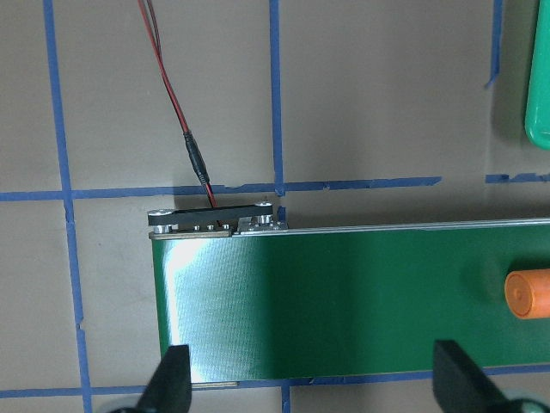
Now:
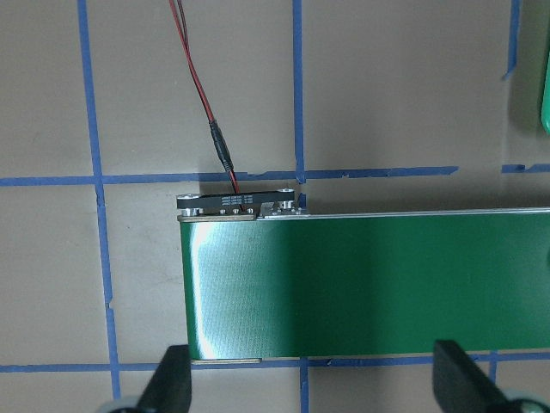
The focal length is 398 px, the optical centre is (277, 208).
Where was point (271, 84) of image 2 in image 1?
[248, 94]
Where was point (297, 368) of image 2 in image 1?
[278, 388]
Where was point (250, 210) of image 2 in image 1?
[226, 226]
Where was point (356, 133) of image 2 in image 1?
[336, 144]
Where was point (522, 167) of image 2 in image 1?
[506, 177]
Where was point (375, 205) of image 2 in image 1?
[357, 217]
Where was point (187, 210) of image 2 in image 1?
[159, 227]
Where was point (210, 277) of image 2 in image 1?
[184, 297]
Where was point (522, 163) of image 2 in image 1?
[506, 172]
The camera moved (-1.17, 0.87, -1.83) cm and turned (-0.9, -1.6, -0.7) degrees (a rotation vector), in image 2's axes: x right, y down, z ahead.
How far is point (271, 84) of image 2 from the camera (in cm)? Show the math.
In image 1: (248, 94)
Lens distortion: small
Corrected for the turn = (248, 94) rotated by (0.9, 1.6, 0.7) degrees = (260, 87)
Parallax in x = 260 - 271 = -11 px
Pixels from centre = 260 - 277 = -17 px
Depth = (focal length * move right - pixels from centre * move ahead) / parallax = (398 * (-1.17) - (-17) * (-1.83)) / (-11) = (-465.66 - 31.11) / (-11) = -496.77 / (-11) = 45.2 cm
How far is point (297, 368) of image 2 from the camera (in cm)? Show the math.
In image 1: (278, 388)
Lens distortion: small
Corrected for the turn = (278, 388) rotated by (0.9, 1.6, 0.7) degrees = (287, 381)
Parallax in y = 381 - 368 = 13 px
Pixels from centre = 381 - 208 = 173 px
Depth = (focal length * move down - pixels from centre * move ahead) / parallax = (398 * 0.87 - 173 * (-1.83)) / 13 = (346.26 - (-316.59)) / 13 = 662.85 / 13 = 51.0 cm
